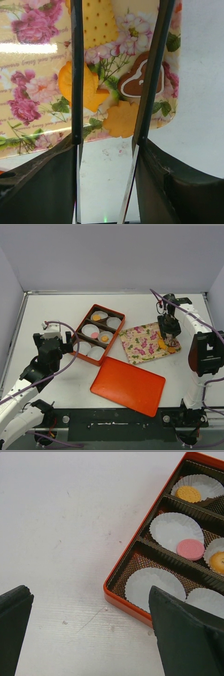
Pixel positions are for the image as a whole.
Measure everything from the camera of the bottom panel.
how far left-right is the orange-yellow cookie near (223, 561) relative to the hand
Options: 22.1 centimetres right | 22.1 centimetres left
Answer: 22.1 centimetres right
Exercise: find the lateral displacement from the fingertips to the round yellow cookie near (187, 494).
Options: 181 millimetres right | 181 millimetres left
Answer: 181 millimetres right
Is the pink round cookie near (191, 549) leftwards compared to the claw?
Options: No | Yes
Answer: No
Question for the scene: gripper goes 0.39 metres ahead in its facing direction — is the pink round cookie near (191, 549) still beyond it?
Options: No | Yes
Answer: No
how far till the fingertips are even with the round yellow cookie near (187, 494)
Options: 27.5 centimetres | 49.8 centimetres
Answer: 27.5 centimetres
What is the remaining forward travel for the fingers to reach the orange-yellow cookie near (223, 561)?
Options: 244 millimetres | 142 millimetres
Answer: 142 millimetres
